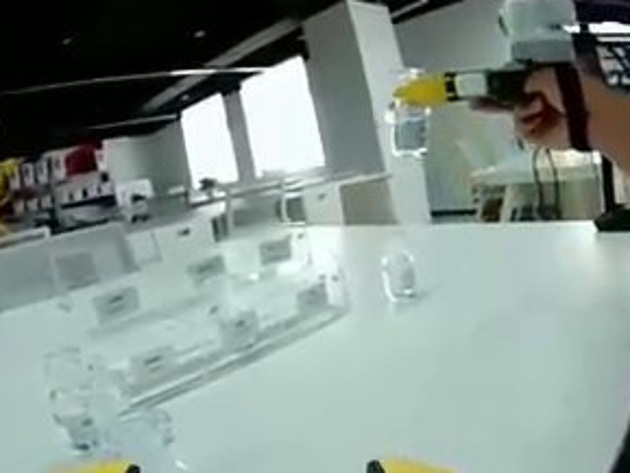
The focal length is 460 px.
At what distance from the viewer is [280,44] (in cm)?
521.5

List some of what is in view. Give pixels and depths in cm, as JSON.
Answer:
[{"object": "table", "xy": [478, 343], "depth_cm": 43.9}, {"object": "wrong rack", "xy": [192, 310], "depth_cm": 49.4}]

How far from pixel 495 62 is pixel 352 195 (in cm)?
231.1

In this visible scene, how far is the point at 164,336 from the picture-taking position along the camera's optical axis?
1.511ft

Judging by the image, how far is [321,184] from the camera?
11.933ft

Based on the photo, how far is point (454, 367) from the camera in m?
0.401

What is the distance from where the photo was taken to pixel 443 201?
555.8 centimetres

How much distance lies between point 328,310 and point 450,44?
5.302 m

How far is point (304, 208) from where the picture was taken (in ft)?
11.113

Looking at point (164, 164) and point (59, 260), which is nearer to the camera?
point (59, 260)

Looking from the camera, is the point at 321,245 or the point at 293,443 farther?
the point at 321,245

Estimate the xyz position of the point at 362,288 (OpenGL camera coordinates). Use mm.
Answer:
(75, -80, -707)

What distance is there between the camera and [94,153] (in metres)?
5.241

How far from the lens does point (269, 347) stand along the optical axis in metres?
0.519

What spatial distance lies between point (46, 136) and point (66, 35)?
7.191 feet

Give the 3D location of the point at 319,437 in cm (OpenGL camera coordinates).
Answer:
(0.7, -15.3, -33.1)

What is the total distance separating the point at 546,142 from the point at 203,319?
0.409 meters
